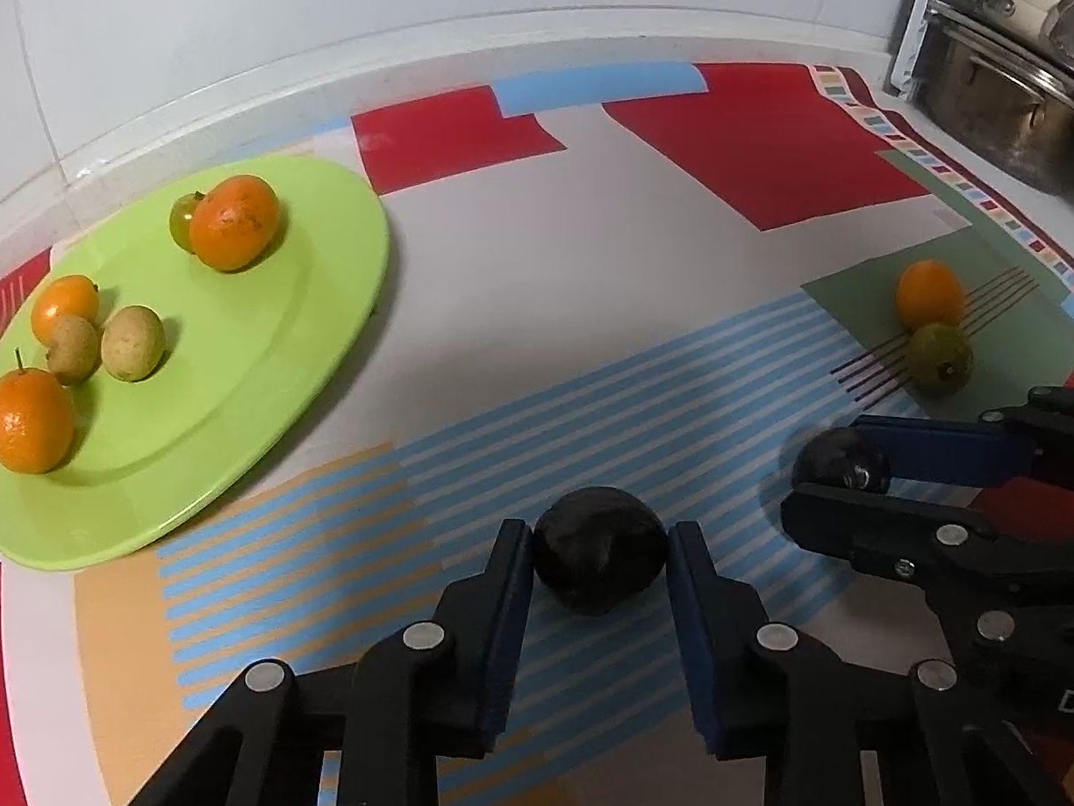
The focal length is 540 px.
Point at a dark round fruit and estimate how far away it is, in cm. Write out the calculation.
Position in the image: (597, 546)
Endpoints: (552, 589), (644, 505)
Span in the image = √((644 − 552)² + (589 − 505)²) = 125 px
Actual span ≈ 2.6 cm
Distance = focal length × actual span ÷ span in the image = 540 × 2.6 ÷ 125 = 11.2 cm
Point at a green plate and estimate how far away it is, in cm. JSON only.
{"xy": [256, 340], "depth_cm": 16.1}
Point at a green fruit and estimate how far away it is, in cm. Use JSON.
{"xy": [939, 352], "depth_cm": 16.3}
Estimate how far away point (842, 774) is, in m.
0.05
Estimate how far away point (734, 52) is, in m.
0.35
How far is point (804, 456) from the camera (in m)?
0.14
